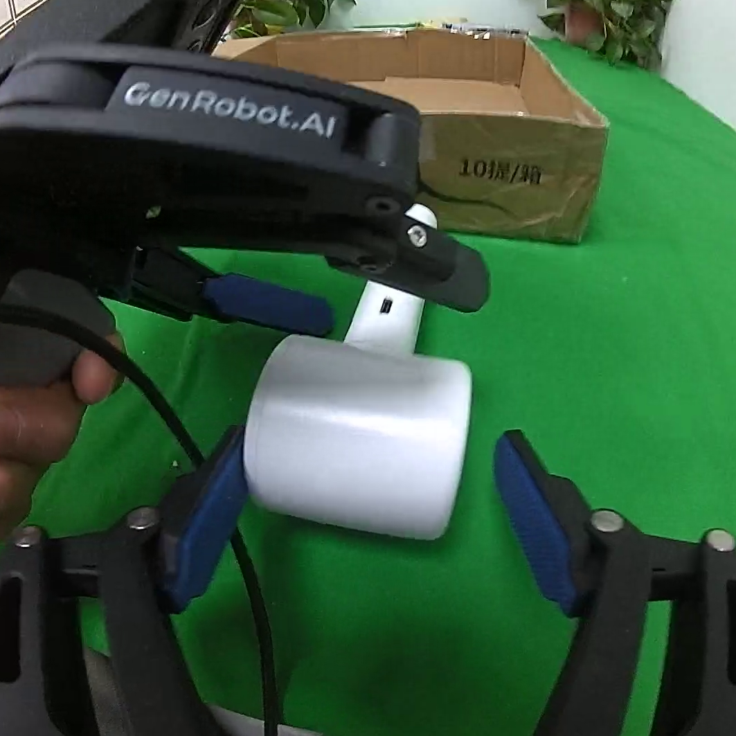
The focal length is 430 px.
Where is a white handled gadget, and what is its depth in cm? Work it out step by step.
Pixel: (356, 428)
Opposite edges: (257, 385), (468, 425)
Size in pixels = √((468 - 257)² + (425 - 385)²) = 215 px
Physical size ≈ 5.7 cm
Depth = focal length · physical size / size in pixels = 430 · 5.7 / 215 = 11.4 cm
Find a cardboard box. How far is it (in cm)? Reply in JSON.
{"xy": [510, 145], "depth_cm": 19.2}
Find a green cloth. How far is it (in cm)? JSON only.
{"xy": [699, 363], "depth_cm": 16.6}
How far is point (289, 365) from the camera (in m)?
0.118
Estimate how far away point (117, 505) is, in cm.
13.2
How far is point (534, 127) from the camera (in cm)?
18.3
